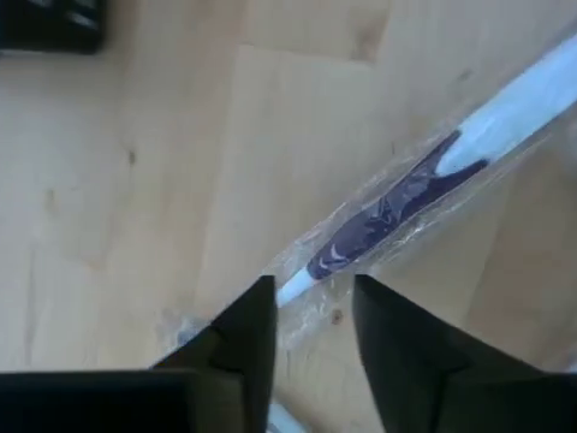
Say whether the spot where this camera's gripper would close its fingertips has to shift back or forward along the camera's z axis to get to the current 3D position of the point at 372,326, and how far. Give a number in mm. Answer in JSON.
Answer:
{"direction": "back", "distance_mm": 20}

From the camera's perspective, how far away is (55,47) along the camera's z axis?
134 millimetres

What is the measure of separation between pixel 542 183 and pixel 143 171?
5.24 inches

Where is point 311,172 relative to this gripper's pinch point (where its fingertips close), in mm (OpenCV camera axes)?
(1, -34, 18)

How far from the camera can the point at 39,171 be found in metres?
0.171

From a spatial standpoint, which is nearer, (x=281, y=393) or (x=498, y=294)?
(x=498, y=294)

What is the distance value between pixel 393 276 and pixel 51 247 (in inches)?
5.99

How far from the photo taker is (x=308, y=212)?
130mm

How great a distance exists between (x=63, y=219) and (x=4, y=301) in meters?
0.067

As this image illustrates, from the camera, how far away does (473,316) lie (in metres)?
0.117

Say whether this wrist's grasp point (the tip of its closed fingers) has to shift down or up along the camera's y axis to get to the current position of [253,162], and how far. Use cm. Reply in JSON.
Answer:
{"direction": "up", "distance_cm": 3.9}

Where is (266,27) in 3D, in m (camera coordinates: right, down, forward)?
(-0.007, -0.061, 0.125)

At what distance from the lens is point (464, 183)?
11.3cm

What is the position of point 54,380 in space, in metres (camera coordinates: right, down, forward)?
(-0.022, 0.015, 0.035)

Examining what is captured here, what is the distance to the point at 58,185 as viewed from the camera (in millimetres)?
168

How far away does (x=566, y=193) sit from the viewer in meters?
0.105

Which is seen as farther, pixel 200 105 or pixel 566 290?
pixel 200 105

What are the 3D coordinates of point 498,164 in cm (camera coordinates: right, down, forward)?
(5.8, -1.4, 10.9)

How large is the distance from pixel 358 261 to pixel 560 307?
57 mm

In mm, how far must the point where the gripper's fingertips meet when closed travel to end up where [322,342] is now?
35

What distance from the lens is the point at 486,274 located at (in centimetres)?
11.4

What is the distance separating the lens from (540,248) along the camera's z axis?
0.357 ft

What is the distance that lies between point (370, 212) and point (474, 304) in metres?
0.041

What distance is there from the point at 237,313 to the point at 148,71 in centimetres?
10.6

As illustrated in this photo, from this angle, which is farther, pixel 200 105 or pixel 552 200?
pixel 200 105
